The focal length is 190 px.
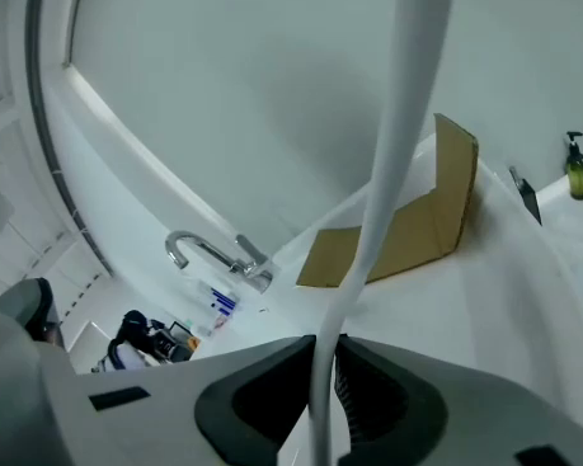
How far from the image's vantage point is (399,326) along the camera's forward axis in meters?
0.13

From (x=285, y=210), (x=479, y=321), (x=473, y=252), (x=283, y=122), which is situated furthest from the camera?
(x=285, y=210)

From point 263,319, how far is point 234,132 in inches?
20.13

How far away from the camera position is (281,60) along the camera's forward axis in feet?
1.17

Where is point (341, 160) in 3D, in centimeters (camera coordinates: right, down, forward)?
(12.1, -18.4, 45.6)

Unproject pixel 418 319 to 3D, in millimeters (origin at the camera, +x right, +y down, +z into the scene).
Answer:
(96, 68, 120)

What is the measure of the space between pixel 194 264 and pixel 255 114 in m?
0.58

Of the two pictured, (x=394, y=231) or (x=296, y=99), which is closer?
(x=394, y=231)

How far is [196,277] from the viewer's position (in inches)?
27.09

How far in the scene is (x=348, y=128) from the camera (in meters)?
0.40

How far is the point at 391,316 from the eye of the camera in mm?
145

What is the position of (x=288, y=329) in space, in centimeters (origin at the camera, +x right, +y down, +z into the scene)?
(-0.8, 15.7, 29.5)

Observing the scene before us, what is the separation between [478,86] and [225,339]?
92.0cm

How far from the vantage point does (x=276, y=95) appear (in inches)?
16.39

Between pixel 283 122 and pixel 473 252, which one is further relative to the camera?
pixel 283 122

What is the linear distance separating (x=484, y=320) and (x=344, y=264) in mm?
184

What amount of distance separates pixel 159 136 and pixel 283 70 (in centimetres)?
58.2

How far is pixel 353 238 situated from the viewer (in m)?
0.28

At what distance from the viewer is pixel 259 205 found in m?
0.68

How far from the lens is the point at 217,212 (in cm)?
80.6

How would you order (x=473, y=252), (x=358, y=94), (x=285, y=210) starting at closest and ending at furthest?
(x=473, y=252) → (x=358, y=94) → (x=285, y=210)

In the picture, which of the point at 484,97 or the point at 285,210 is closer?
the point at 484,97

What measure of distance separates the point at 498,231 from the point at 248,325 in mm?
532
